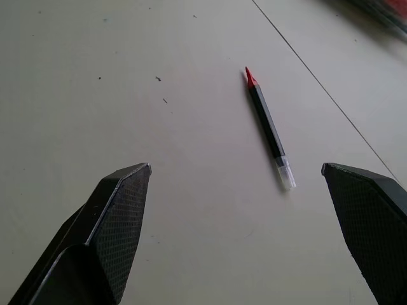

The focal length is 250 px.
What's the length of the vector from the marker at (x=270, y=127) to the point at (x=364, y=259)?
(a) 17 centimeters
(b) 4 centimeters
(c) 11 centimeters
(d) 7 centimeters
(a) 17 centimeters
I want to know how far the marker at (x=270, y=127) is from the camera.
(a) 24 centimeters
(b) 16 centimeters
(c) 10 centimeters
(a) 24 centimeters
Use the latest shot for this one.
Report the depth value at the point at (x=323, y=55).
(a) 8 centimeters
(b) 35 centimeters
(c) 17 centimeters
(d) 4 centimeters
(b) 35 centimeters
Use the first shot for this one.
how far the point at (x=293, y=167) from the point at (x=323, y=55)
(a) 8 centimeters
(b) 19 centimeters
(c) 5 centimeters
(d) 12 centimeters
(b) 19 centimeters
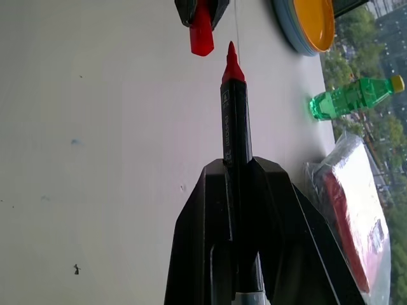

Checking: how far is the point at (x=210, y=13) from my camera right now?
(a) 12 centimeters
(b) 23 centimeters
(a) 12 centimeters
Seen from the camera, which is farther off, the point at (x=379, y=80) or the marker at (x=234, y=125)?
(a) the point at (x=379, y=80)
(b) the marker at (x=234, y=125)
(a) the point at (x=379, y=80)
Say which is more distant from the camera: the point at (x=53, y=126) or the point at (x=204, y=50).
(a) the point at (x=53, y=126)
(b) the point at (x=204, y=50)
(a) the point at (x=53, y=126)
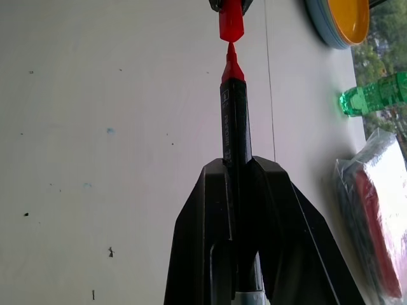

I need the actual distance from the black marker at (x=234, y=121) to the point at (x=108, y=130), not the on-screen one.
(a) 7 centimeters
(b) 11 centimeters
(b) 11 centimeters
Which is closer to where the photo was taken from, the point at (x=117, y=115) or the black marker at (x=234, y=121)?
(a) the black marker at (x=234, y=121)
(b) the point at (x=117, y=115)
(a) the black marker at (x=234, y=121)
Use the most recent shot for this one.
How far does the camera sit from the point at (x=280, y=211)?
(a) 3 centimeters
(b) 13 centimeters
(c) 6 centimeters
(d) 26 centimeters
(c) 6 centimeters
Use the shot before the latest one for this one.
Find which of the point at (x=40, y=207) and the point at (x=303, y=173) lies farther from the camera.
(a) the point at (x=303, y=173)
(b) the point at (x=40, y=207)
(a) the point at (x=303, y=173)
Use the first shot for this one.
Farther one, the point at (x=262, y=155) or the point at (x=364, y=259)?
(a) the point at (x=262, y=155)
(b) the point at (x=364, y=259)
(a) the point at (x=262, y=155)
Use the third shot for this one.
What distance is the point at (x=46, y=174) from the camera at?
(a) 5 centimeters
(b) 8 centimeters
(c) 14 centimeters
(c) 14 centimeters
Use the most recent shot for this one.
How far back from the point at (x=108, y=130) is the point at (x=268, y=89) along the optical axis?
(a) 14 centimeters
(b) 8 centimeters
(a) 14 centimeters
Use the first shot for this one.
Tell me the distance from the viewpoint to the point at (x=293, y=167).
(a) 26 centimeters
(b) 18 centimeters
(a) 26 centimeters
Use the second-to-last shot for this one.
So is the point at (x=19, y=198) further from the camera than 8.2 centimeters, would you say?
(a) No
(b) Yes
(b) Yes
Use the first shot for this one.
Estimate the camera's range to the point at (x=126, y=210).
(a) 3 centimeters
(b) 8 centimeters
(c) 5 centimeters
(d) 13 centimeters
(b) 8 centimeters
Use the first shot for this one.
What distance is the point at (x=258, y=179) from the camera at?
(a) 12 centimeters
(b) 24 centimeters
(b) 24 centimeters
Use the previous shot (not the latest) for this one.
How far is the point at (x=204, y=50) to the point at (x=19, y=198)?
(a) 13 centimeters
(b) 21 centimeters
(a) 13 centimeters
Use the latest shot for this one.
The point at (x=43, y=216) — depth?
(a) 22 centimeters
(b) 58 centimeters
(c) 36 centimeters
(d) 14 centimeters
(d) 14 centimeters
